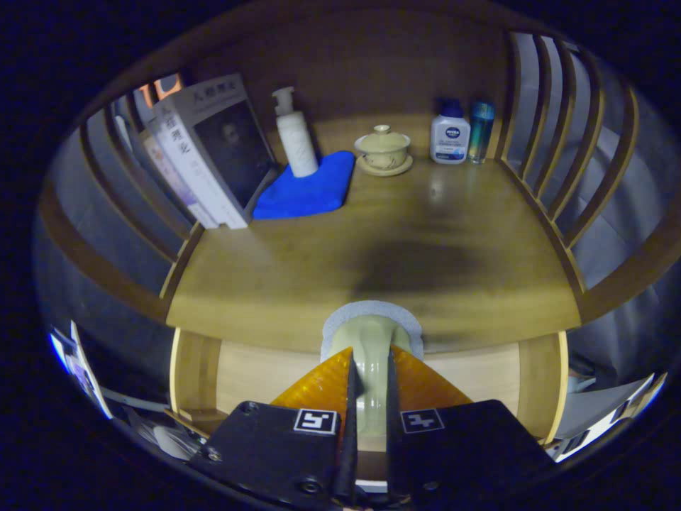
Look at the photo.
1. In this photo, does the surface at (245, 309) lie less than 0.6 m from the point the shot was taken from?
yes
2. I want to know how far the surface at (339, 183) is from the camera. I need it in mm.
About 310 mm from the camera.
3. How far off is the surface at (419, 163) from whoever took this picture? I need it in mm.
I'd say 332 mm.
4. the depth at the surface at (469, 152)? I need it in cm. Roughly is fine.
The camera is 30 cm from the surface at (469, 152).
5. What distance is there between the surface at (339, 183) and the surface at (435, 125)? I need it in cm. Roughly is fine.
It's about 17 cm.
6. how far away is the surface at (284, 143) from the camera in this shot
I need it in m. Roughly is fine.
It's 0.31 m away.
